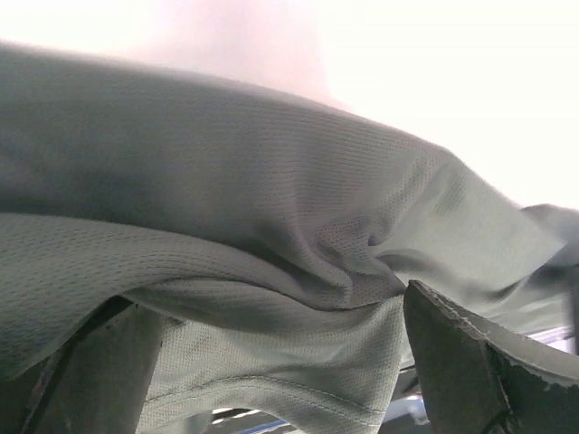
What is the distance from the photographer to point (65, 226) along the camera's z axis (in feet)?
0.294

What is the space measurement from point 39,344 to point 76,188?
42 millimetres

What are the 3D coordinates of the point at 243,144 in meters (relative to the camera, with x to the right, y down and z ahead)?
(-0.013, -0.021, 0.111)

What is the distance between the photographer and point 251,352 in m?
0.164

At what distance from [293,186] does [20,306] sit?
0.251 feet

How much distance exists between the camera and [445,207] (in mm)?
169

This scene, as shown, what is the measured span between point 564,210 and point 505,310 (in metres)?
0.101

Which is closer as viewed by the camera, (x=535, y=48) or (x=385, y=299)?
(x=535, y=48)

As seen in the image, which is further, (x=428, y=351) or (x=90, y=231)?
(x=428, y=351)

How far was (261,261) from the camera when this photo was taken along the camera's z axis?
0.128 metres

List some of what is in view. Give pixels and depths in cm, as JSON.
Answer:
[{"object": "charcoal-grey t-shirt", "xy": [189, 208], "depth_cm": 11.9}]

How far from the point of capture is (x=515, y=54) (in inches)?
4.75

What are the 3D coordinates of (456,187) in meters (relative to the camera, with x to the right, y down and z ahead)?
(0.072, -0.013, 0.163)

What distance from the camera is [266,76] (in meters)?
0.100

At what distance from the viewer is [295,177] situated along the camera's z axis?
0.404 ft

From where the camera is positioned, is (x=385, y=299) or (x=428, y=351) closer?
(x=428, y=351)

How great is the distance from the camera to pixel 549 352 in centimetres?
7.8

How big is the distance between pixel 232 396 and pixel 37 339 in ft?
0.418
